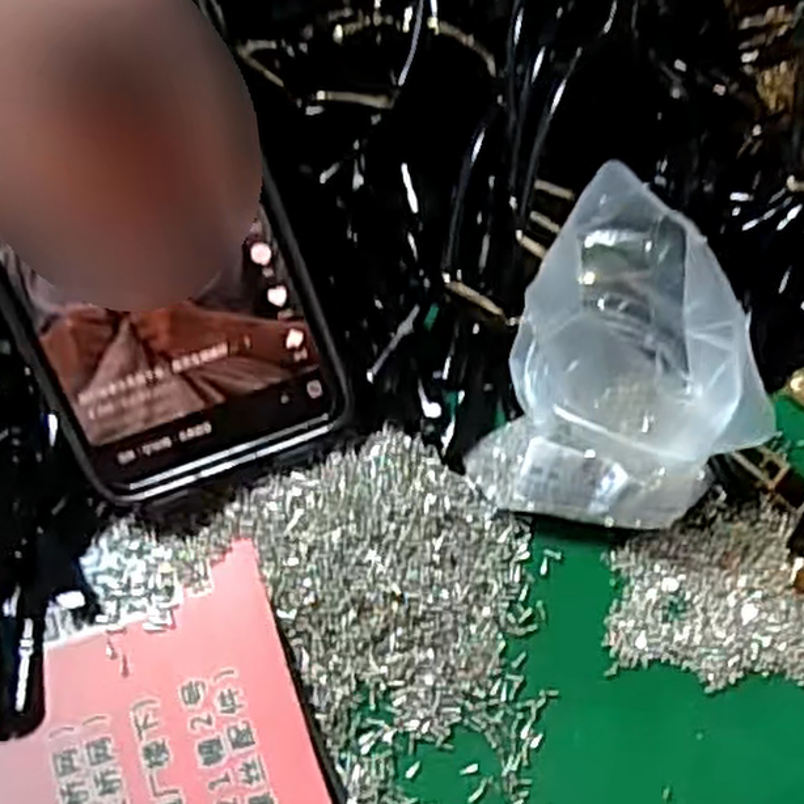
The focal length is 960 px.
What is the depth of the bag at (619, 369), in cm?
26.7
